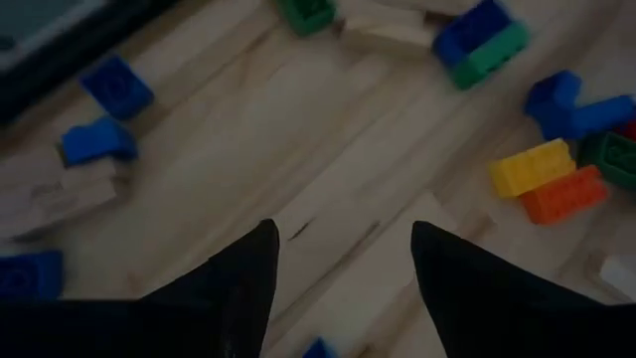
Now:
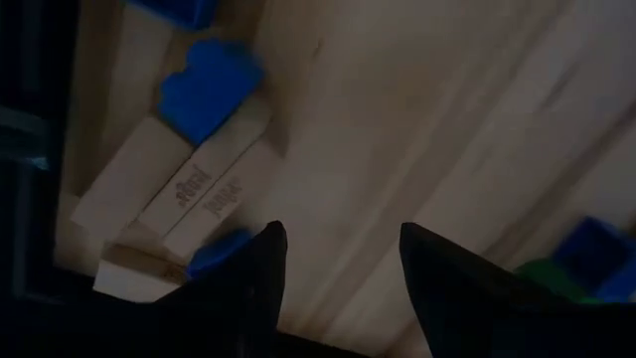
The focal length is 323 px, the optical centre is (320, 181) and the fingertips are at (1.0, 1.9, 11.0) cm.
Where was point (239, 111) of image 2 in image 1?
[105, 159]
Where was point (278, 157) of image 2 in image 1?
[115, 193]
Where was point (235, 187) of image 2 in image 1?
[73, 202]
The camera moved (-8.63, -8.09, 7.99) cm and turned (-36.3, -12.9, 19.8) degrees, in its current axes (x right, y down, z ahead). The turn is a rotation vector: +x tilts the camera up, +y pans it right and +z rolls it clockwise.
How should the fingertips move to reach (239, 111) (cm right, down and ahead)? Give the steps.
In image 1: (105, 159)
Lens distortion: small
With the camera's turn undone = (105, 159) rotated by (36.3, 12.9, -19.8) degrees = (138, 12)
Parallax in x = 138 - 239 = -101 px
Pixels from centre = 138 - 320 = -182 px
Depth = (focal length * move right - pixels from centre * move ahead) / parallax = (323 * (-8.63) - (-182) * 7.99) / (-101) = (-2787.49 - (-1454.18)) / (-101) = -1333.31 / (-101) = 13.2 cm
Right of the camera = (x - centre x) * depth / focal length = (239 - 320) * 13.2 / 323 = -3.3 cm
Down from the camera = (y - centre y) * depth / focal length = (111 - 181) * 13.2 / 323 = -2.9 cm
From the fingertips = (right, down, depth) - fingertips = (-3.3, -2.9, 13.2) - (1.0, 1.9, 11.0) = (-4.3, -4.8, 2.2) cm
Between the fingers? no
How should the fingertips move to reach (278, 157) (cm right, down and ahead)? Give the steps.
In image 1: (115, 193)
Lens distortion: small
With the camera's turn undone = (115, 193) rotated by (36.3, 12.9, -19.8) degrees = (169, 43)
Parallax in y = 43 - 157 = -114 px
Pixels from centre = 43 - 181 = -138 px
Depth = (focal length * move down - pixels from centre * move ahead) / parallax = (323 * (-8.09) - (-138) * 7.99) / (-114) = (-2613.07 - (-1102.62)) / (-114) = -1510.45 / (-114) = 13.2 cm
Right of the camera = (x - centre x) * depth / focal length = (278 - 320) * 13.2 / 323 = -1.7 cm
Down from the camera = (y - centre y) * depth / focal length = (157 - 181) * 13.2 / 323 = -1.0 cm
From the fingertips = (right, down, depth) - fingertips = (-1.7, -1.0, 13.2) - (1.0, 1.9, 11.0) = (-2.7, -2.9, 2.2) cm
Between the fingers? no
